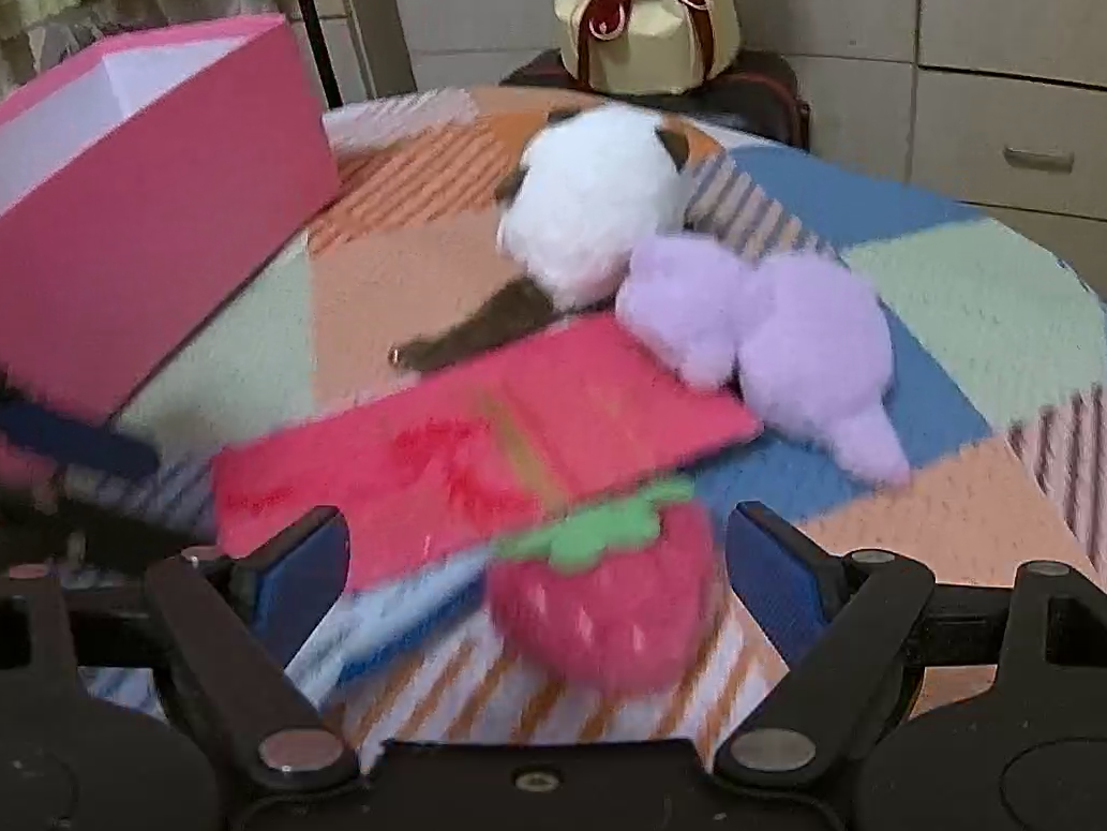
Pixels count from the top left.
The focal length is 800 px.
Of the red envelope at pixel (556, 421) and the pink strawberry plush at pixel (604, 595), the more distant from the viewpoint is the red envelope.
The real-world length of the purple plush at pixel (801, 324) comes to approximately 10 cm.
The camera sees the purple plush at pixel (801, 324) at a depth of 26 cm.
